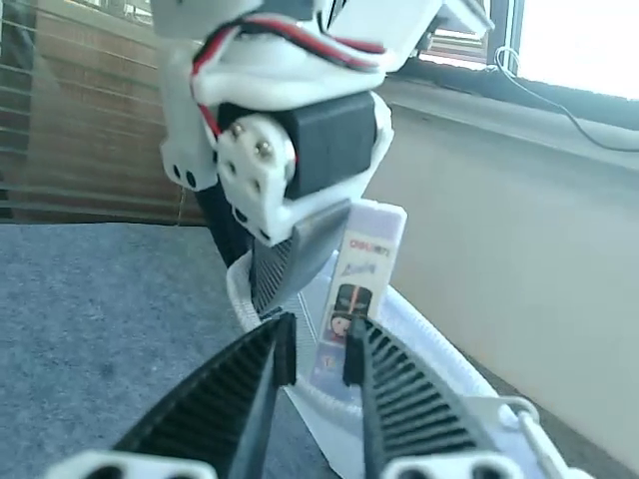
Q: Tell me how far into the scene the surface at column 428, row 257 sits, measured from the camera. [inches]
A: 22.4 inches.
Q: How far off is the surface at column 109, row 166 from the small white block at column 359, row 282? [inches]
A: 23.8 inches.
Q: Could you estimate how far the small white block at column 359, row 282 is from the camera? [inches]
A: 5.7 inches.
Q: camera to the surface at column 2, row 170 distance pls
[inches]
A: 22.7 inches.
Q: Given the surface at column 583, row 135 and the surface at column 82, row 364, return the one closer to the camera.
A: The surface at column 82, row 364.
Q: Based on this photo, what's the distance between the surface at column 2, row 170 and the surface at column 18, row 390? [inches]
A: 16.0 inches.
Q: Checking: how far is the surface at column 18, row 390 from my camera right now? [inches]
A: 11.4 inches.
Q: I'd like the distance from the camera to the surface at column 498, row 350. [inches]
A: 19.7 inches.
